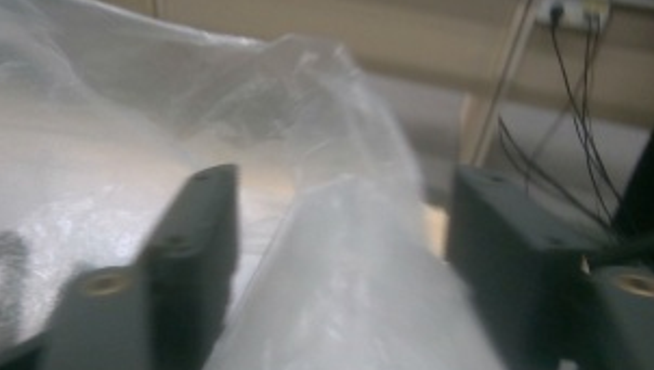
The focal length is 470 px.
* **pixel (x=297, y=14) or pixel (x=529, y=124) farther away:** pixel (x=529, y=124)
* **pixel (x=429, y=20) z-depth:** 1.42 m
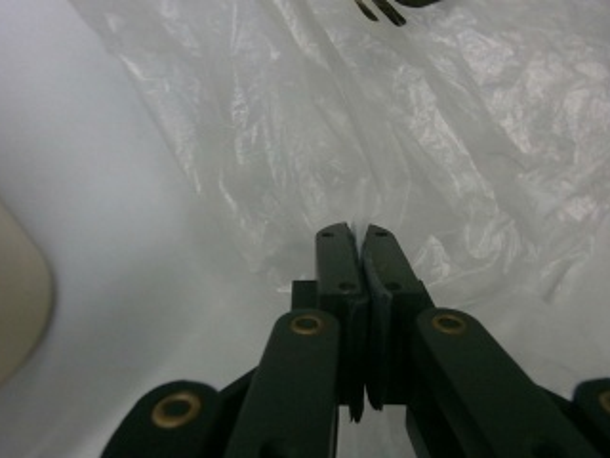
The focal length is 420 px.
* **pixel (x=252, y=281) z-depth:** 0.14 m
